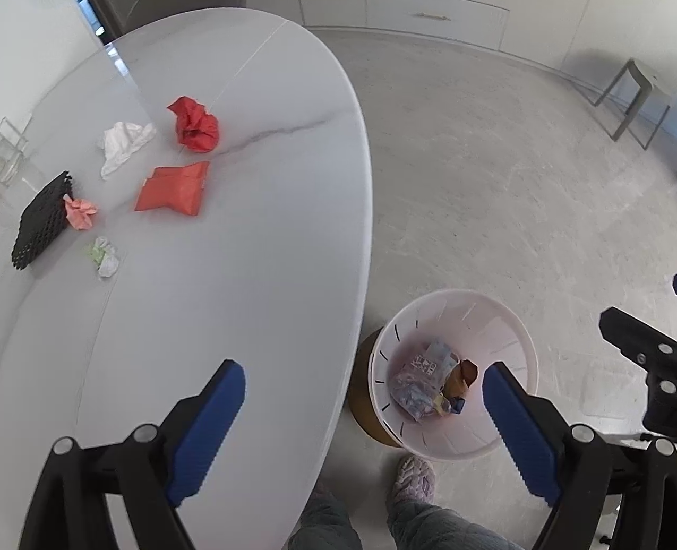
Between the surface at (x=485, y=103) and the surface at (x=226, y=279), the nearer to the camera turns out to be the surface at (x=226, y=279).
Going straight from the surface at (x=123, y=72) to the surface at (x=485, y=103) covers 143.4 cm.
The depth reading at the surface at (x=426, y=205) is 109.2 cm.
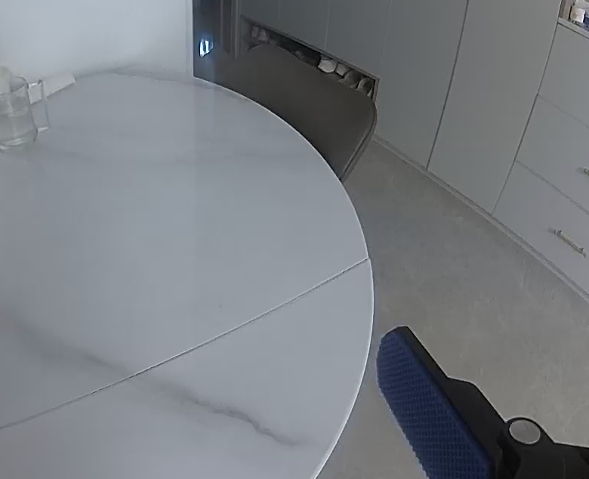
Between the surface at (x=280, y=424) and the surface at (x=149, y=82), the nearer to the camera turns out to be the surface at (x=280, y=424).
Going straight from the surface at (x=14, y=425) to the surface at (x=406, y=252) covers 157.2 cm.
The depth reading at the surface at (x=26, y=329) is 47.2 cm.
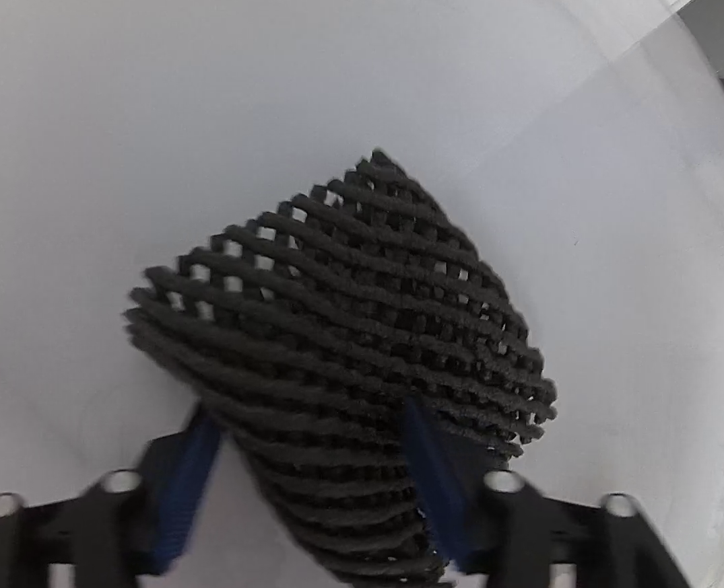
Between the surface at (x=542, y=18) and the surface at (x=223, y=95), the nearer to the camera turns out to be the surface at (x=223, y=95).
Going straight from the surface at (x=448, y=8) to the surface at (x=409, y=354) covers 18.6 cm.
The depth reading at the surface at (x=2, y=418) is 9.6 cm.
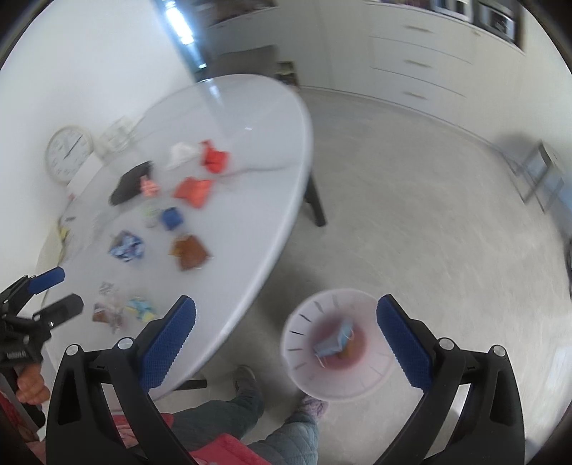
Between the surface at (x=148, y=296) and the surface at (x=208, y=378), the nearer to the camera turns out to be the surface at (x=148, y=296).
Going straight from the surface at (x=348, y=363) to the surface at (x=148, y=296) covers 55.4 cm.
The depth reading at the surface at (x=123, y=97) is 65.9 cm.
